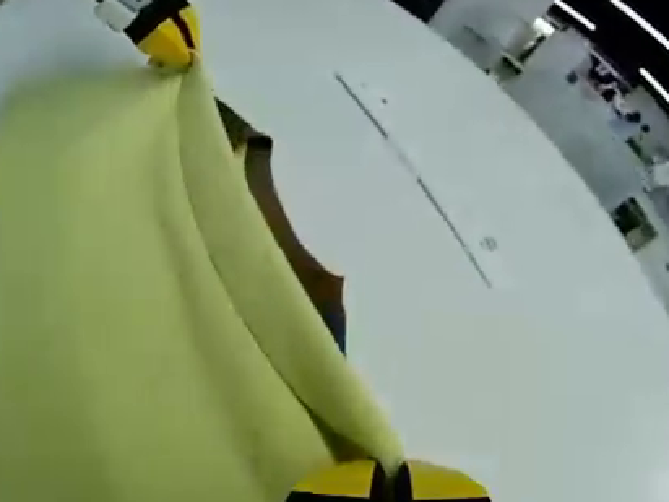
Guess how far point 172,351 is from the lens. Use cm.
12.4
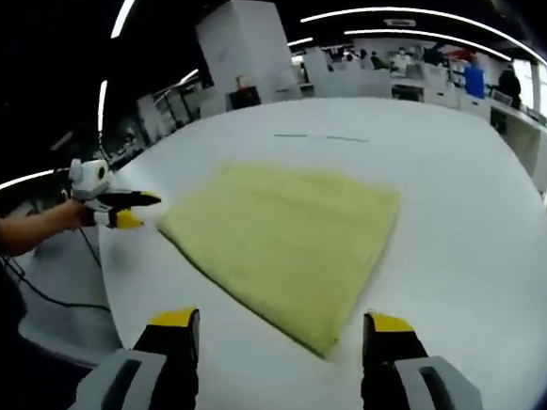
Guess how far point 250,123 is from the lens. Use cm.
81.1
